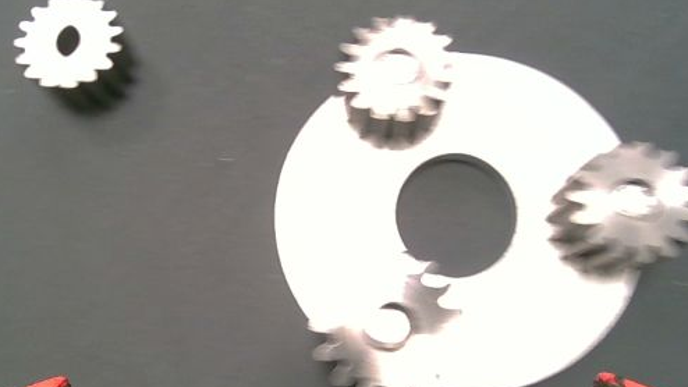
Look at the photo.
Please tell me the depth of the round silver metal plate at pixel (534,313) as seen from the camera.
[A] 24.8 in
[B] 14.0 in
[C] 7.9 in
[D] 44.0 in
[C]
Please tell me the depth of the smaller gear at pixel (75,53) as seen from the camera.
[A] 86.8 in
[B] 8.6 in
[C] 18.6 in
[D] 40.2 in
[B]
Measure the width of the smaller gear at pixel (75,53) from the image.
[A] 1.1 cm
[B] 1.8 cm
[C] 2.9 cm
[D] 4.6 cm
[D]
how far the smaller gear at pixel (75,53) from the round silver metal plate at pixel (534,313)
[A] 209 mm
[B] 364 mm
[A]
